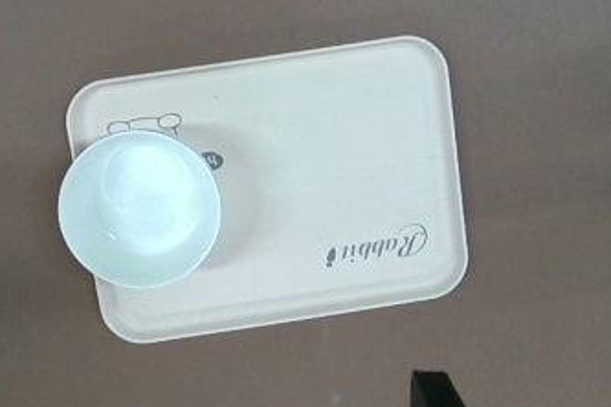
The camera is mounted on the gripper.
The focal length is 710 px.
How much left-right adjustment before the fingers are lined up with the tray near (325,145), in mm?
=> 73 to the right
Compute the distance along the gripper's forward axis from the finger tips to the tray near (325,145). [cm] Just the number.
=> 41.7
